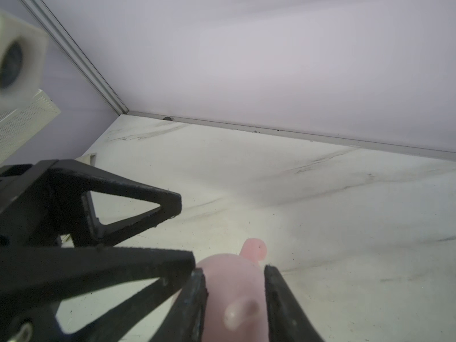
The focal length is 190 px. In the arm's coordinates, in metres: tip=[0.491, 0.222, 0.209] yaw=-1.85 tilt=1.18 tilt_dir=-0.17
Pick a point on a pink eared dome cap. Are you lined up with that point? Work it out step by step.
Pink eared dome cap: pixel (231, 286)
Spot straight below the gripper: (237, 281)
Gap right in the picture ~ -0.004 m
Gap up in the picture ~ -0.002 m
Picture right, in the arm's axes = (cos(yaw), sin(yaw)) = (cos(-1.85), sin(-1.85)) = (-0.276, -0.961)
Picture up, in the arm's axes = (-sin(yaw), cos(yaw)) = (0.961, -0.276)
Move = gap right * picture right + gap up * picture up = -0.004 * (-0.276, -0.961) + (-0.002) * (0.961, -0.276) = (-0.001, 0.004) m
New position = tip + move = (0.491, 0.222) + (-0.001, 0.004) = (0.490, 0.226) m
Distance to move = sqrt((-0.001)**2 + 0.004**2) = 0.004 m
Lined up (within 0.02 m)? 0.004 < 0.02, so yes
